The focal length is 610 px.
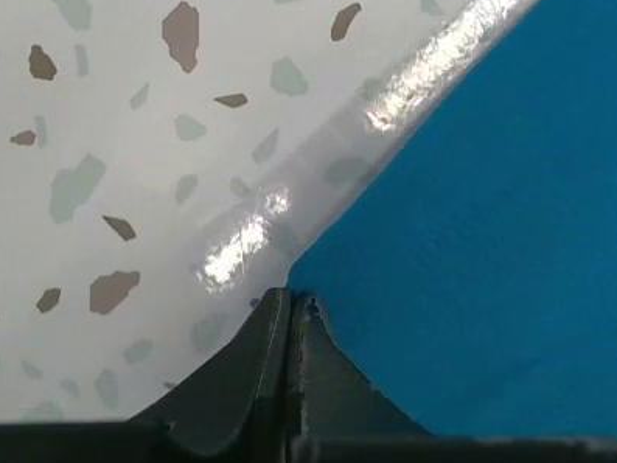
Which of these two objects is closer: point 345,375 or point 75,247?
point 345,375

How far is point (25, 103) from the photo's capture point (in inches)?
8.07

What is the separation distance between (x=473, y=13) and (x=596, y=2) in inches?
1.53

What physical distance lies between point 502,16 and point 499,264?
81 mm

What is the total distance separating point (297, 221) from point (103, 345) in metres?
0.080

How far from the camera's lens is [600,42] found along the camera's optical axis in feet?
0.615

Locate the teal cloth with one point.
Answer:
(597,168)

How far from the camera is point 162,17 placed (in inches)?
7.84

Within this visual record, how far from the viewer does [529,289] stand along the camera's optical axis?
19.8cm

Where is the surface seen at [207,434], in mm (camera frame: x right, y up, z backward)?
(-11, -23, -70)

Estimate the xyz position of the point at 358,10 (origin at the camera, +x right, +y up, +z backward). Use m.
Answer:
(0.016, 0.073, -0.195)

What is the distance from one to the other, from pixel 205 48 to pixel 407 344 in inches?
4.67

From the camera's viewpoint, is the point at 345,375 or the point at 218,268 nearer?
the point at 345,375

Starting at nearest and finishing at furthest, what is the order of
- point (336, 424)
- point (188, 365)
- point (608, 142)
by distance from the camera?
point (336, 424)
point (608, 142)
point (188, 365)

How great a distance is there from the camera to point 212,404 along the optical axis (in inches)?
3.24

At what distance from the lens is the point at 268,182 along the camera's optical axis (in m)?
0.203

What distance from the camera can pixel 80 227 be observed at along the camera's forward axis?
0.685 feet

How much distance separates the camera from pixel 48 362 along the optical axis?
0.215 m
